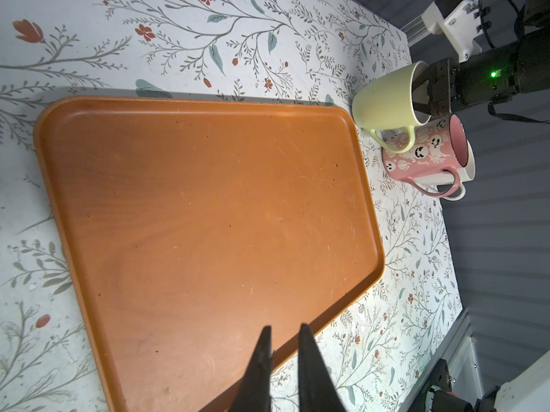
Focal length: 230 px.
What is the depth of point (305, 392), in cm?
6.5
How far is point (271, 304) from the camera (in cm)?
25.8
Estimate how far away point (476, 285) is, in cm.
61.0
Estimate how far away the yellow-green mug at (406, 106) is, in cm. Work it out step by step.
Real span ≈ 10.0 cm
Edge pixels: (375, 79), (425, 123)
Span in the image = sqrt((425 - 375)^2 + (123 - 79)^2) = 67 px
Distance = focal length * real span / span in the image = 230 * 10.0 / 67 = 34.3 cm
